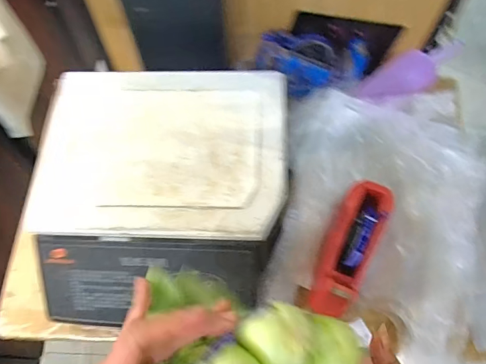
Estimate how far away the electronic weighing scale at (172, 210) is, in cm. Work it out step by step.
Edge pixels: (26, 200), (287, 200)
Actual size ≈ 40.8 cm
Apparent size = 287 - 26 = 261 px
Focal length ≈ 380 px
Depth = focal length · actual size / apparent size = 380 · 40.8 / 261 = 59.4 cm
